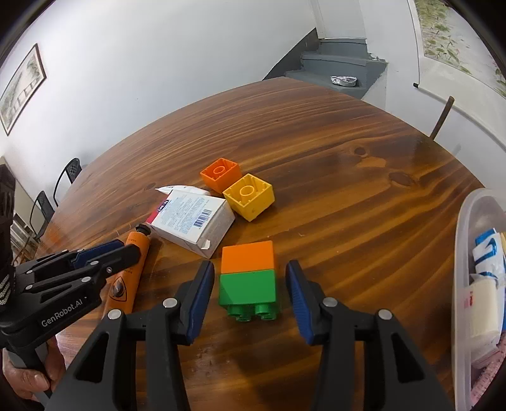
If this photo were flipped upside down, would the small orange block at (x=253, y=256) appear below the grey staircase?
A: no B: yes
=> A
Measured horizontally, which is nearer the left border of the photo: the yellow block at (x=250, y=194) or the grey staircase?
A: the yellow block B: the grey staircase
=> A
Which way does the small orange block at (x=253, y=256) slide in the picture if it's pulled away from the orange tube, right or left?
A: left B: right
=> B
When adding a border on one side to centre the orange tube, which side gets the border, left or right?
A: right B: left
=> B
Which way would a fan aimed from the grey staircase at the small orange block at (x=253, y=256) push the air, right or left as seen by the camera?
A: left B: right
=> A
